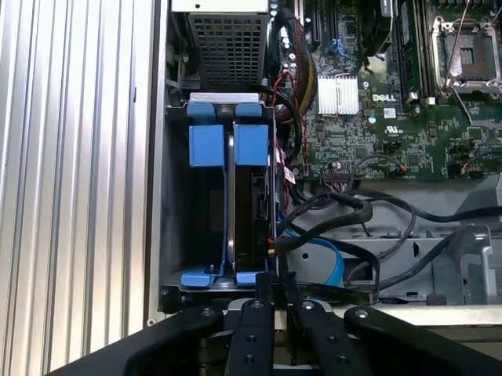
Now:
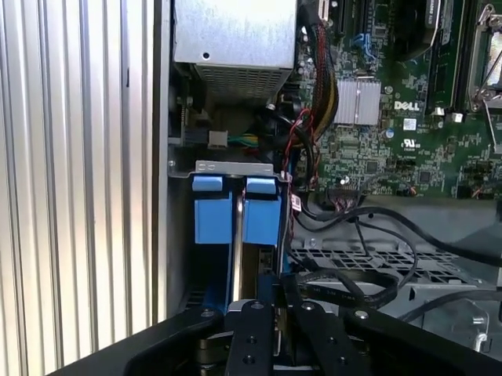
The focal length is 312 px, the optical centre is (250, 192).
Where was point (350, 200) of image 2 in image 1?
[344, 184]
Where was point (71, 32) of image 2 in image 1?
[90, 59]
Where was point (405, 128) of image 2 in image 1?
[385, 116]
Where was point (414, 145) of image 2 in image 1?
[397, 131]
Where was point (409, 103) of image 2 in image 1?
[386, 95]
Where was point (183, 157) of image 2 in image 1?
[180, 97]
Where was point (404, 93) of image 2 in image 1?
[379, 87]
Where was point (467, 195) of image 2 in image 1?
[457, 172]
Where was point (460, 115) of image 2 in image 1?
[433, 98]
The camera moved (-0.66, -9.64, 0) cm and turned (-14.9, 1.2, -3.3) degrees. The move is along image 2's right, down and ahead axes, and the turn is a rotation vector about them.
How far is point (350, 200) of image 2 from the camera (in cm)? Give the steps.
Match in image 1: (344, 184)
Lens distortion: small
Without the rotation = (344, 184) rotated by (14.9, -1.2, 3.3) degrees = (343, 106)
Disparity in y = 106 - 200 = -94 px
Pixels from centre = 106 - 192 = -86 px
Depth = (focal length × move down - pixels from centre × move ahead) / disparity = (312 × (-9.64) - (-86) × 0) / (-94) = (-3007.68 - 0) / (-94) = -3007.68 / (-94) = 32.0 cm
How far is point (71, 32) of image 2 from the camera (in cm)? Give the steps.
Match in image 1: (90, 59)
Lens distortion: small
Without the rotation = (90, 59) rotated by (14.9, -1.2, 3.3) degrees = (65, -66)
Disparity in y = -66 - 32 = -98 px
Pixels from centre = -66 - 192 = -258 px
Depth = (focal length × move down - pixels from centre × move ahead) / disparity = (312 × (-9.64) - (-258) × 0) / (-98) = (-3007.68 - 0) / (-98) = -3007.68 / (-98) = 30.7 cm
